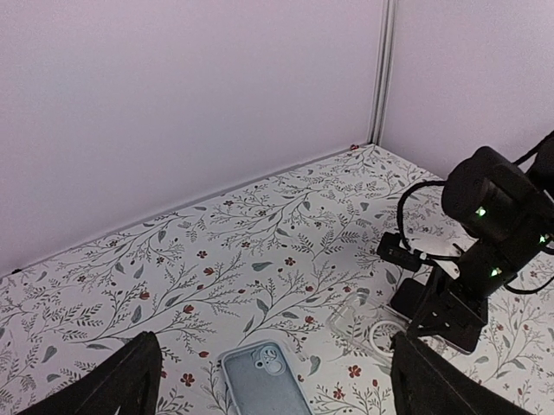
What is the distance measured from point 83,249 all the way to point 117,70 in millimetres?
321

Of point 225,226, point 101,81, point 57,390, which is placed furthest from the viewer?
point 225,226

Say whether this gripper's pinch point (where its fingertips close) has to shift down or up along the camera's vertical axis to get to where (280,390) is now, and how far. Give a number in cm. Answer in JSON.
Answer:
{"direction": "down", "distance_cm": 15.7}

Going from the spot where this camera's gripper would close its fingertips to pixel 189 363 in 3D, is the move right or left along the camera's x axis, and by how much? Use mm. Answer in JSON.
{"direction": "left", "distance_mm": 104}

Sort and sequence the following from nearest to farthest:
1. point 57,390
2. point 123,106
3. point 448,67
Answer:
point 57,390, point 123,106, point 448,67

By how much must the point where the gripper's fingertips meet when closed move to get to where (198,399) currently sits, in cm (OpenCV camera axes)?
(-8.6, 16.8, 18.1)

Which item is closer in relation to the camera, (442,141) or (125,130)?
(125,130)

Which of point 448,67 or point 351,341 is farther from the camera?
point 448,67

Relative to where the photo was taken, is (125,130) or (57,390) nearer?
(57,390)

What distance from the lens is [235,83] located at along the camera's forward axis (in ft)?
1.764

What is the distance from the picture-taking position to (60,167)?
40.8 cm

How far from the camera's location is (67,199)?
44.0cm

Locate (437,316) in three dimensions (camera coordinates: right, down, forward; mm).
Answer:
(191, 133, 292)

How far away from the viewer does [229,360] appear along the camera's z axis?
314 millimetres

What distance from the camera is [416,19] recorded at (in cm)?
61.0

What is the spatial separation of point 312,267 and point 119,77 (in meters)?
0.436

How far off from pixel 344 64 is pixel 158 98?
0.463m

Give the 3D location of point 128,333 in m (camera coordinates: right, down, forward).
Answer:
(-0.196, 0.175, 0.337)

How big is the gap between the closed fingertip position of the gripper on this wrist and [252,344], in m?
0.270

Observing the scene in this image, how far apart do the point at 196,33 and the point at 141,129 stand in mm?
194

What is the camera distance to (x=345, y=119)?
775 mm

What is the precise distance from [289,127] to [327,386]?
1.789 feet

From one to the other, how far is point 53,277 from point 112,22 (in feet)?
1.424

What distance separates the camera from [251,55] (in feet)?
1.726

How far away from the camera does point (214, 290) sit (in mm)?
406

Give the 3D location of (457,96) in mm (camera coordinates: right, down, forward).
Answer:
(460, -269, 610)

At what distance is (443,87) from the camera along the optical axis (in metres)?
0.633
